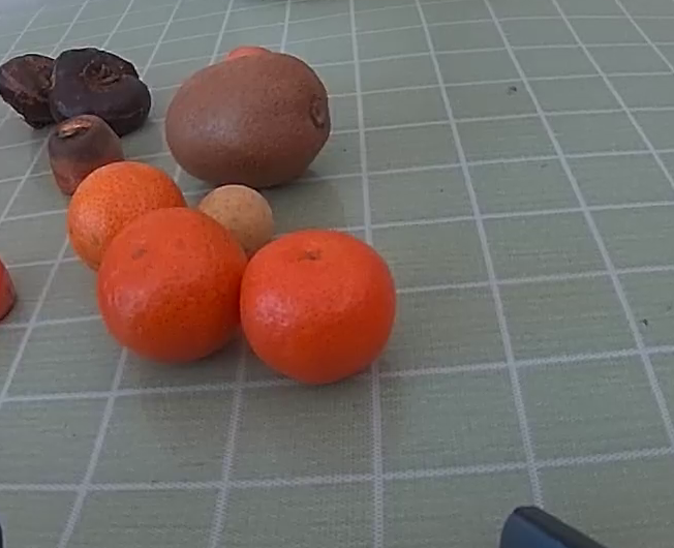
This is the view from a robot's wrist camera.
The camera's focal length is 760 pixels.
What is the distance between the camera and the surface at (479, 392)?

approximately 0.194 m

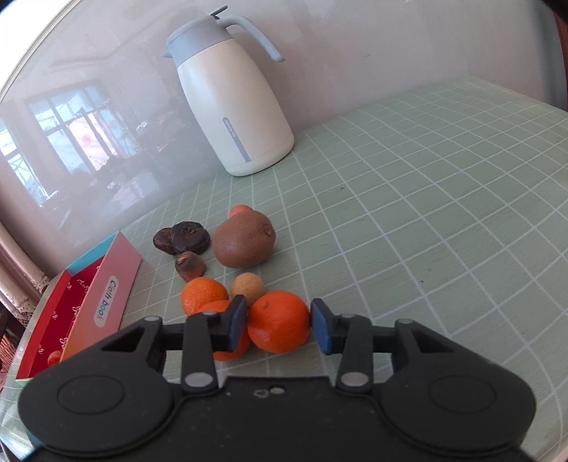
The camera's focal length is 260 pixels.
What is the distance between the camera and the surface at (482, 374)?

approximately 0.047 m

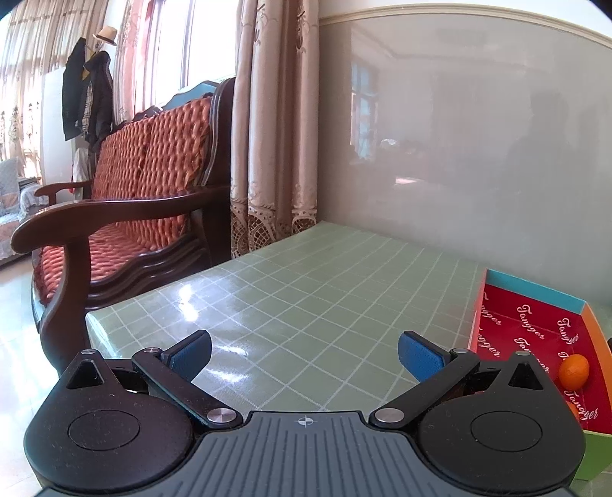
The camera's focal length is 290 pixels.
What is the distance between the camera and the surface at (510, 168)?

approximately 0.422 m

